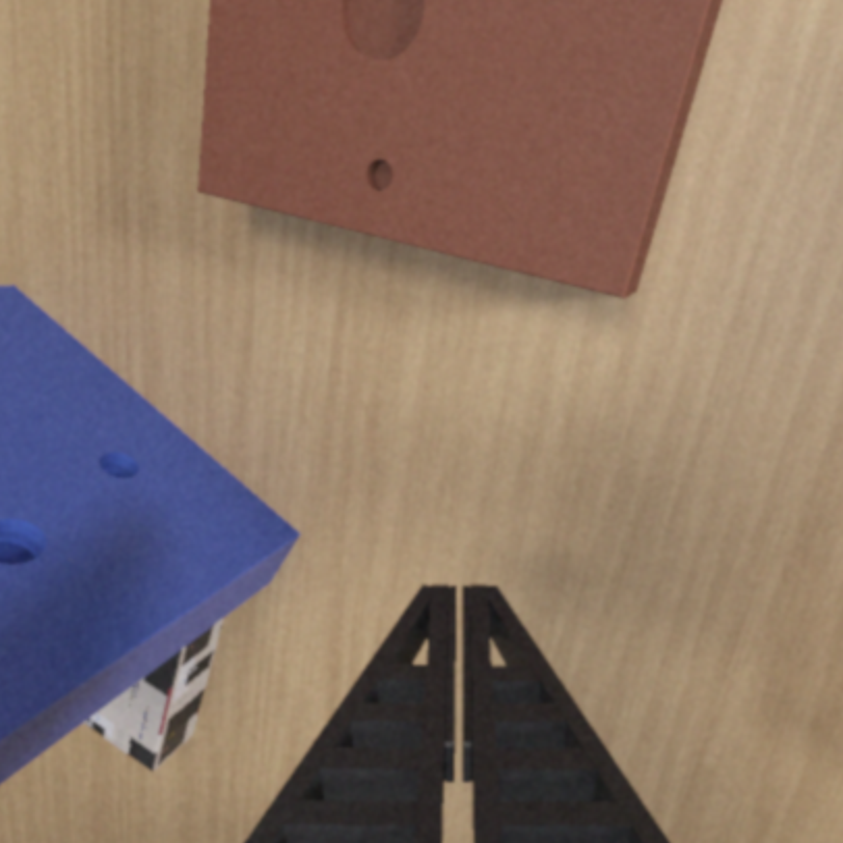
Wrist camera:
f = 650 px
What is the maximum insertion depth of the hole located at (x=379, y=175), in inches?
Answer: 0.2 inches
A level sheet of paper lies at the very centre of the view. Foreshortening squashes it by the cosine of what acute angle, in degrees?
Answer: 28°
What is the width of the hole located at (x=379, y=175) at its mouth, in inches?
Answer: 0.3 inches
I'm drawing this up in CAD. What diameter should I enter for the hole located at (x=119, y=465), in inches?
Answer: 0.5 inches
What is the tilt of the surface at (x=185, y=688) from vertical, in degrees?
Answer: 0°
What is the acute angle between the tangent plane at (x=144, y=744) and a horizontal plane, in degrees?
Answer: 1°
